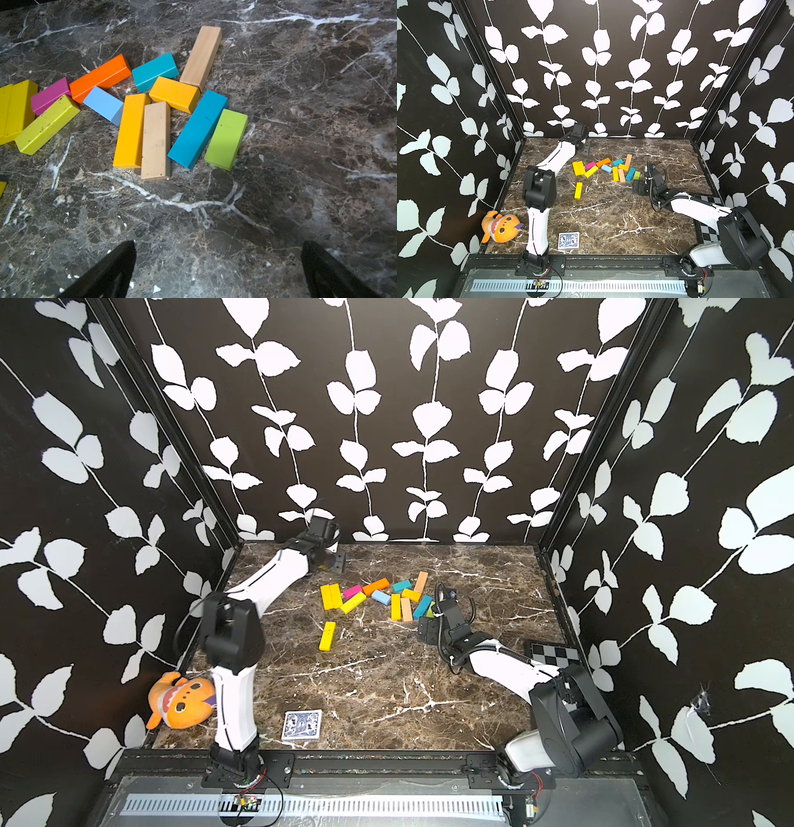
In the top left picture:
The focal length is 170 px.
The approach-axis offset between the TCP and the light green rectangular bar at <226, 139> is 10.7 cm.
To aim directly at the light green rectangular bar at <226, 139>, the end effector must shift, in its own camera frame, up.
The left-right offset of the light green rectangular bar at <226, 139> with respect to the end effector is 0.9 cm to the right.
